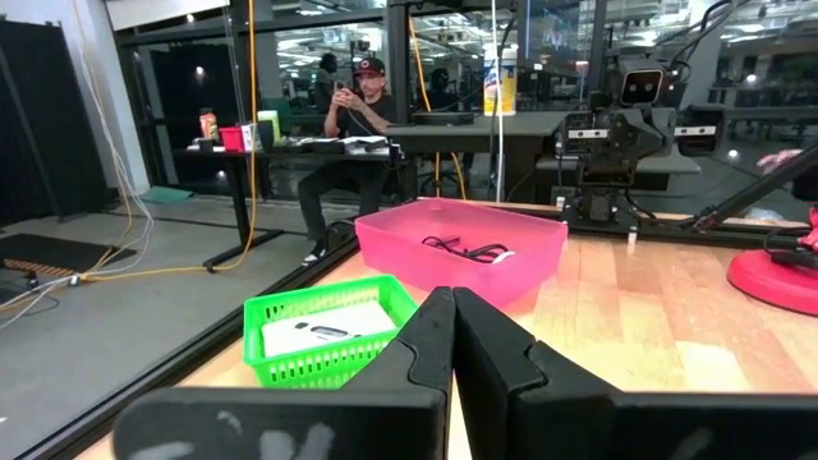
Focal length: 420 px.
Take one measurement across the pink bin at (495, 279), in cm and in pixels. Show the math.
Actual size ≈ 28.3 cm
Opposite edges: (355, 227), (555, 270)
Size in the image = sqrt((555 - 355)^2 + (270 - 227)^2) = 205 px
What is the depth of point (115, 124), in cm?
409.2
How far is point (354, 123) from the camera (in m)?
2.650
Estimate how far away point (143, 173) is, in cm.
439.6
